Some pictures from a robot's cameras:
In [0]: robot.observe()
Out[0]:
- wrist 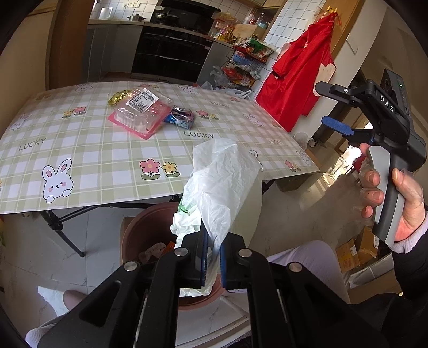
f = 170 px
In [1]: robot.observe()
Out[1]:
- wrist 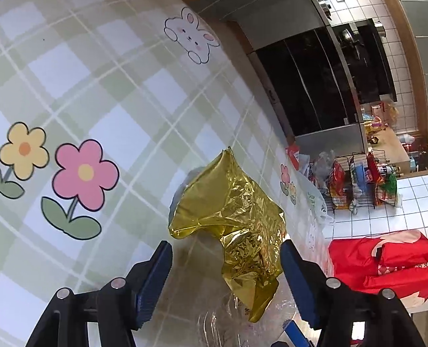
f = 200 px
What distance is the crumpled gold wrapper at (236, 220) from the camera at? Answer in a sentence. The scene depth at the crumpled gold wrapper at (236, 220) is 13.1 cm.
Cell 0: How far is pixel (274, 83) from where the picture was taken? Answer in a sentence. Measured from the camera, pixel (274, 83) is 102.3 cm away.
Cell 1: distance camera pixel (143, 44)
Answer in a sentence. Pixel (143, 44) is at a depth of 13.8 cm.
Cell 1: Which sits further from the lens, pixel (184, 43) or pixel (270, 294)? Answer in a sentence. When pixel (270, 294) and pixel (184, 43) are compared by camera distance, the farther is pixel (184, 43).
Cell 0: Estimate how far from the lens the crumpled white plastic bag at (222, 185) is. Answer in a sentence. Relative to the camera, the crumpled white plastic bag at (222, 185) sits at a depth of 11.0 cm.
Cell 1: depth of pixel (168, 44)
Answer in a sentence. Pixel (168, 44) lies at roughly 16.1 cm from the camera.
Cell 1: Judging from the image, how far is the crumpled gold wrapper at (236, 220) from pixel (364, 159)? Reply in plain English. Straight-line distance, the crumpled gold wrapper at (236, 220) to pixel (364, 159): 182.7 cm.
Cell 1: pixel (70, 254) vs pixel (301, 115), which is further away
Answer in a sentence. Measured from the camera, the farther of pixel (70, 254) and pixel (301, 115) is pixel (301, 115).
